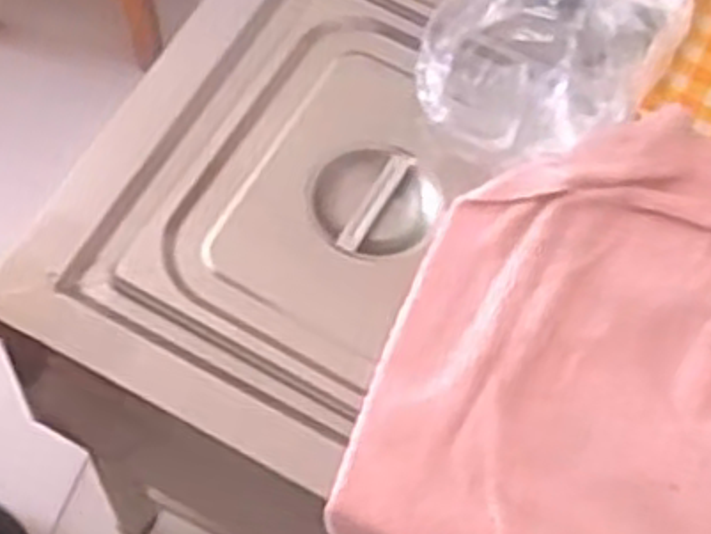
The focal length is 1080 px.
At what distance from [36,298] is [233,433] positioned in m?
0.167

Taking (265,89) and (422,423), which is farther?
(265,89)

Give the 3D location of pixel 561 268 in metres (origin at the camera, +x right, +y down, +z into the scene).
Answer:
(0.149, 0.003, 0.806)

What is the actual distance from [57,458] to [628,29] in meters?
0.928

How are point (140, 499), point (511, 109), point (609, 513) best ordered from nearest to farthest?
point (609, 513)
point (511, 109)
point (140, 499)

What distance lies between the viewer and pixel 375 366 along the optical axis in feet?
2.482

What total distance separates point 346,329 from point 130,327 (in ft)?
0.500

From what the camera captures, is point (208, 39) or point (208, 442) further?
point (208, 39)

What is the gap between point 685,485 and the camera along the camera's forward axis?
2.435 ft

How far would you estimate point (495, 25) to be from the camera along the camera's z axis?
0.870 metres

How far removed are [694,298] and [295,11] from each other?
387mm

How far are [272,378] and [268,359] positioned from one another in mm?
16

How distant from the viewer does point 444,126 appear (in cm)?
84.3

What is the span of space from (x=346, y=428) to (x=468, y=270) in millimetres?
157

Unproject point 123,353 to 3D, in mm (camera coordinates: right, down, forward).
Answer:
(-158, 59, 725)

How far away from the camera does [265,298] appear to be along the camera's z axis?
30.53 inches

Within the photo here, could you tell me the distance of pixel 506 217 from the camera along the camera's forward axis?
0.821 meters

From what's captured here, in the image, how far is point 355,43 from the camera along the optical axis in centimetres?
89.0

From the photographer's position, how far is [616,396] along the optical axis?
0.770m

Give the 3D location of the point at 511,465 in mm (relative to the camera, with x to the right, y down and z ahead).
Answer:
(105, 134, 726)

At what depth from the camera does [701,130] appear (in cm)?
89.1

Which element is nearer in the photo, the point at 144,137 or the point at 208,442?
the point at 208,442

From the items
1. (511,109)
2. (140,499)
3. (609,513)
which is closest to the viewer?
(609,513)
